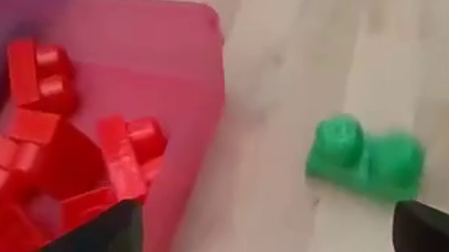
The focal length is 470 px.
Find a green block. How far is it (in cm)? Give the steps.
Pixel: (371, 162)
Opposite edges: (313, 142), (420, 175)
Size in the image = √((420 - 313)² + (175 - 142)²) = 112 px
Real size ≈ 6.0 cm
Depth = focal length × real size / size in the image = 470 × 6.0 / 112 = 25.2 cm
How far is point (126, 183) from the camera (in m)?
0.271
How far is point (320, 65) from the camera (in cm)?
32.8
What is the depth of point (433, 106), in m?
0.297
